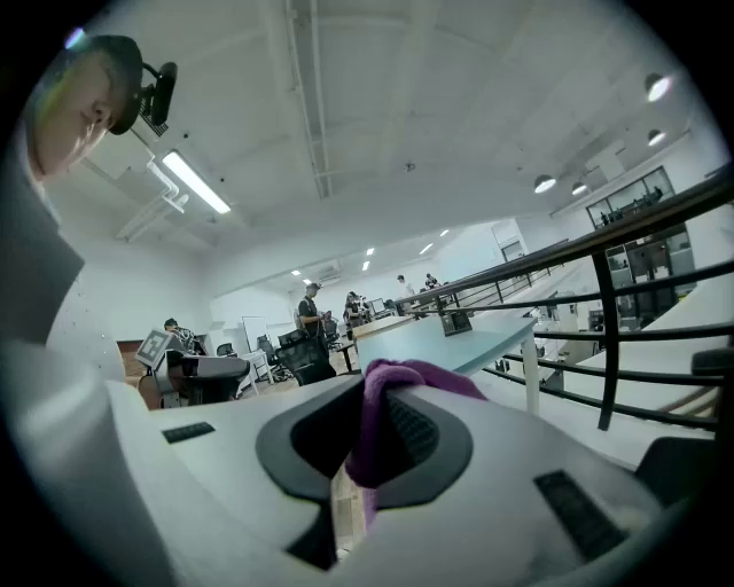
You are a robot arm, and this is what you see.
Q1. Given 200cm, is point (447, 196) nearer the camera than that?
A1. Nope.

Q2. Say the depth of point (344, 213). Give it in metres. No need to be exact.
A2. 3.16m.

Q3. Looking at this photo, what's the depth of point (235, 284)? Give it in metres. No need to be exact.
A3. 2.85m.

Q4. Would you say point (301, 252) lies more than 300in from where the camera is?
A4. Nope.

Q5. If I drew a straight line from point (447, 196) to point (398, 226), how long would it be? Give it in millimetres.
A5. 1439mm.

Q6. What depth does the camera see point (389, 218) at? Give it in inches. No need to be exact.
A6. 128in.

